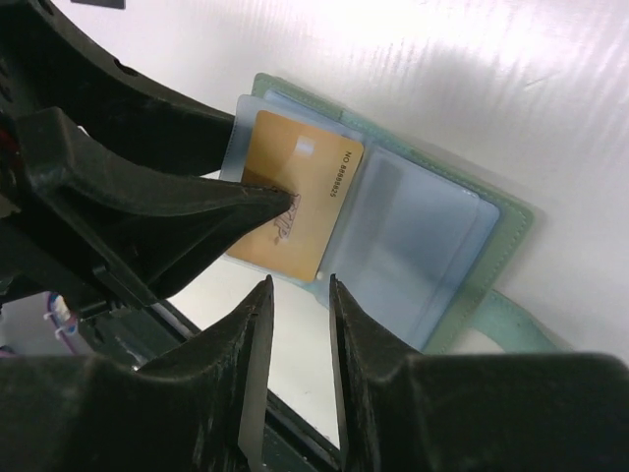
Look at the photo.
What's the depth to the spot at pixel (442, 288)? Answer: 18.2 cm
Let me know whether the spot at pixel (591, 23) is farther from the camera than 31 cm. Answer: No
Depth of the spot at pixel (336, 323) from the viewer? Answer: 10.9 cm
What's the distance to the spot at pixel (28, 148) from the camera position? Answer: 8.8 cm
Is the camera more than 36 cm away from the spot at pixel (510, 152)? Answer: No
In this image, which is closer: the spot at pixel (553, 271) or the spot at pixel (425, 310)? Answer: The spot at pixel (553, 271)
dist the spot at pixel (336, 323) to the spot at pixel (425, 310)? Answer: 9.4 cm
